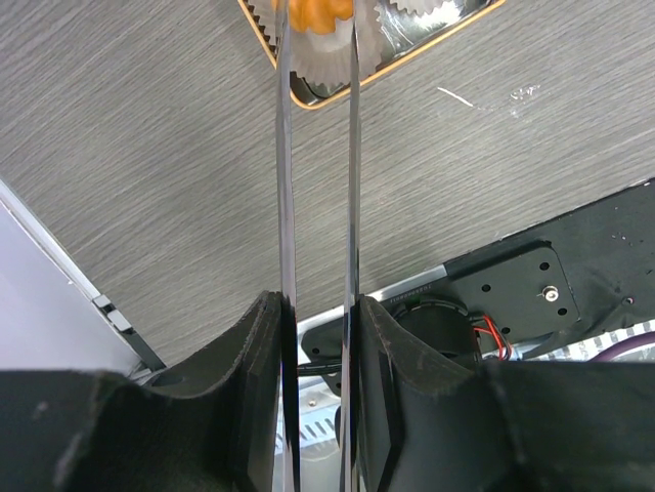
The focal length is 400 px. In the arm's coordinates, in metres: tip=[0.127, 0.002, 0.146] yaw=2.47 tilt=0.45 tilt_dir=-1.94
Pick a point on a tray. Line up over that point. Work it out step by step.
Tray: at (410, 35)
Where the gripper would land: (350, 188)
Error right in the image ~ 0.032 m
Error up in the image ~ 0.092 m
Image right, in the arm's axes = (cos(yaw), sin(yaw)) = (cos(2.47), sin(2.47)) = (-0.783, 0.622)
Image up, in the arm's axes = (-sin(yaw), cos(yaw)) = (-0.622, -0.783)
Move = error right * image right + error up * image up = 0.032 * (-0.783, 0.622) + 0.092 * (-0.622, -0.783) = (-0.082, -0.052) m
New position = tip + move = (0.127, 0.002) + (-0.082, -0.052) = (0.045, -0.050) m
Length of the move = sqrt((-0.082)**2 + (-0.052)**2) = 0.097 m
Lined up before moving (within 0.02 m)? 0.097 >= 0.02, so no
